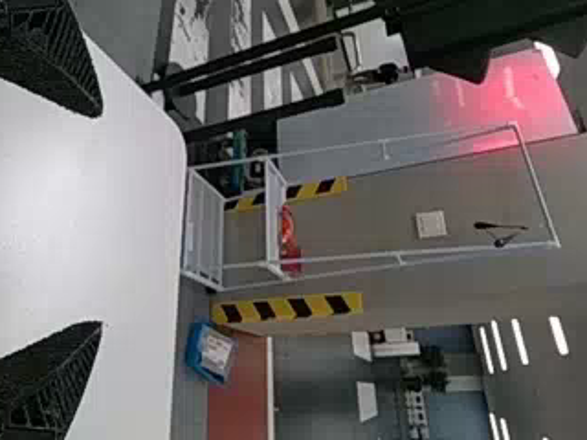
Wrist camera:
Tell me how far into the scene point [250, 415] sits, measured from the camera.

The camera is 2426 millimetres from point [250, 415].

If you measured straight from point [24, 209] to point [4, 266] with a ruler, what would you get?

~45 millimetres

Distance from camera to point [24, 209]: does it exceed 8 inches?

yes

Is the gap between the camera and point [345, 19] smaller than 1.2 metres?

no

